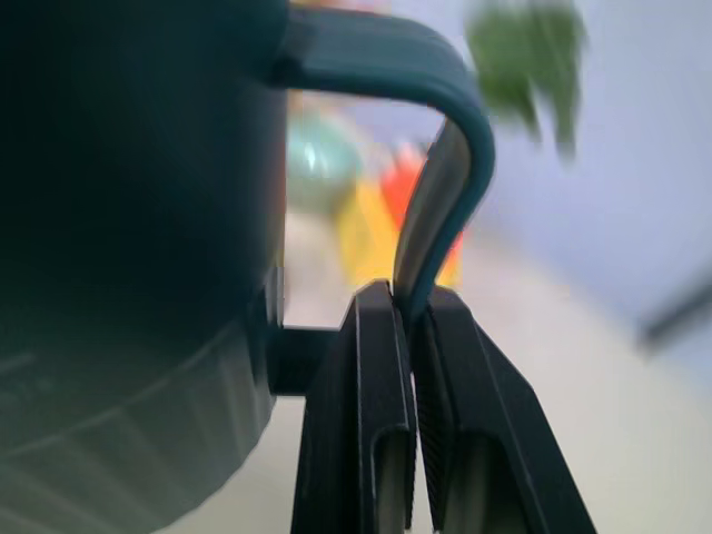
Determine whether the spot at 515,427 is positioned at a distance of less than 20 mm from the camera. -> nope
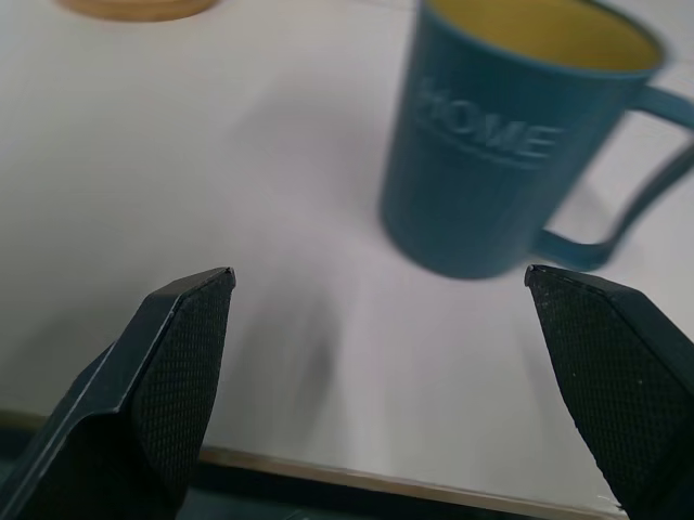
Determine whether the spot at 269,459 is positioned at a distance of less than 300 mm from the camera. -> yep
